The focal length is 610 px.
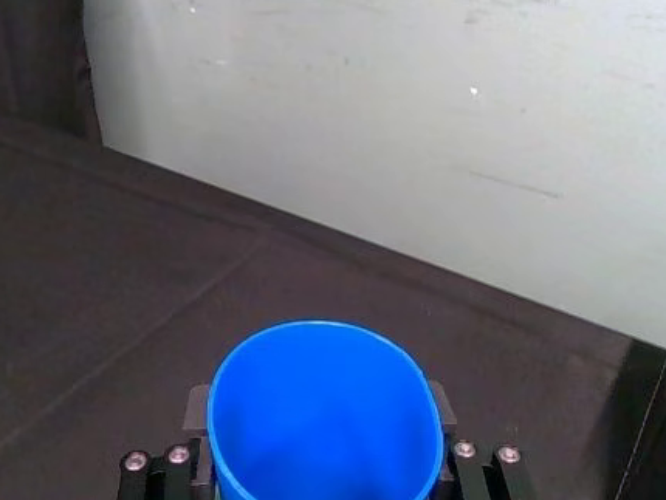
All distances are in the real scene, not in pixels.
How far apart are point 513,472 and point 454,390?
193 millimetres

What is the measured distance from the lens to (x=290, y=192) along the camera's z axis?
33.63 inches

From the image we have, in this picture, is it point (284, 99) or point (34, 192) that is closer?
point (34, 192)

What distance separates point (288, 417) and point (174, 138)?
2.689 feet

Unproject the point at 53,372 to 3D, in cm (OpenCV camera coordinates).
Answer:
(-16.0, 7.0, 33.4)

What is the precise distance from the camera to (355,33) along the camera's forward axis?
696 mm

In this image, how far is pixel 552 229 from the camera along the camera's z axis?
668mm

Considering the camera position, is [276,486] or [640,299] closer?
[276,486]

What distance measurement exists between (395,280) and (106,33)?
72.7 centimetres

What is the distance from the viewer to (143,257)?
43.6 cm

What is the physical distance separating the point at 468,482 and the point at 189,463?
0.071 metres

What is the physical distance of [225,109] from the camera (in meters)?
0.855

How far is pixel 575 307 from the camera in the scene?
2.270 feet

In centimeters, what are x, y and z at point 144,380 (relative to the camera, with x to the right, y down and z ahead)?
(-10.6, 7.4, 33.5)

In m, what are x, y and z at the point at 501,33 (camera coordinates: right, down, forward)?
(0.162, -0.211, 0.612)

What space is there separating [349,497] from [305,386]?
1.62 inches

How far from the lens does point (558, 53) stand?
59.1 centimetres

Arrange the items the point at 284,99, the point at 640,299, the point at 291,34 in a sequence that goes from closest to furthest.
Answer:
the point at 640,299 < the point at 291,34 < the point at 284,99

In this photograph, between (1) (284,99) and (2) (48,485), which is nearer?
(2) (48,485)

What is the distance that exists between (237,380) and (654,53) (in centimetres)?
52.4

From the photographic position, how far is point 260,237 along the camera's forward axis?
0.467 m

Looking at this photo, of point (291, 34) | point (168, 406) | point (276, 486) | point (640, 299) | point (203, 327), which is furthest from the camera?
point (291, 34)

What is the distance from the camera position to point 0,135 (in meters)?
0.607
